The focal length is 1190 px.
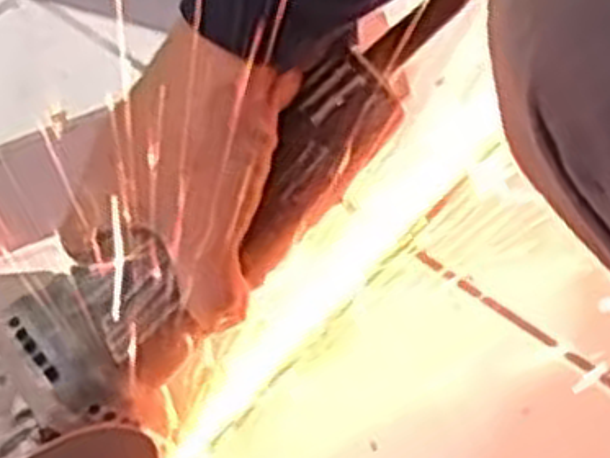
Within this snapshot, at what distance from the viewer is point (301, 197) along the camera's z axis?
49.0 centimetres

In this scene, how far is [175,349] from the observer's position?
501mm

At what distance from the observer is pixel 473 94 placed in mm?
523

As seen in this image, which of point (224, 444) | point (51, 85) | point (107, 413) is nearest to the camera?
point (107, 413)

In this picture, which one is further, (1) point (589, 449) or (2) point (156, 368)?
(1) point (589, 449)

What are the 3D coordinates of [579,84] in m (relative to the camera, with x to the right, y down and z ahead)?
(0.059, -0.031, 0.255)

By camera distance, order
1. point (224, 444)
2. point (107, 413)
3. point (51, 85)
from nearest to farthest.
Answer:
point (107, 413) → point (224, 444) → point (51, 85)

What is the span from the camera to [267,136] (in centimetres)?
45.8

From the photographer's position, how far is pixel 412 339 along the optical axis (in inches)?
22.79

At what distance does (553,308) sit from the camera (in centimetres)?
57.2

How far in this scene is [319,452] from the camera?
1.825 feet

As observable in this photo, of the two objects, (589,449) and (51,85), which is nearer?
(589,449)

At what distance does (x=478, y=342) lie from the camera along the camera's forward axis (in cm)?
57.9

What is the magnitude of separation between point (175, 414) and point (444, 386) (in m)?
0.131

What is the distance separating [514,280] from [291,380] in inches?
4.60

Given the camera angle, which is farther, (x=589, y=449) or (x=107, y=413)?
(x=589, y=449)

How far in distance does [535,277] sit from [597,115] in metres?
0.321

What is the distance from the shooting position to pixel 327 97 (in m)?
0.481

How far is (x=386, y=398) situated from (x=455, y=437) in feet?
0.123

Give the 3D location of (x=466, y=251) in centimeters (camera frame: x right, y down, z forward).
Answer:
(7.7, 1.1, 56.9)

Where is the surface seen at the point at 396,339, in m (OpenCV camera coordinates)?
(0.045, 0.054, 0.578)

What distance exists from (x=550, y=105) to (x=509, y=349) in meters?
0.326

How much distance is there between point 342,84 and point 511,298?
15.6cm
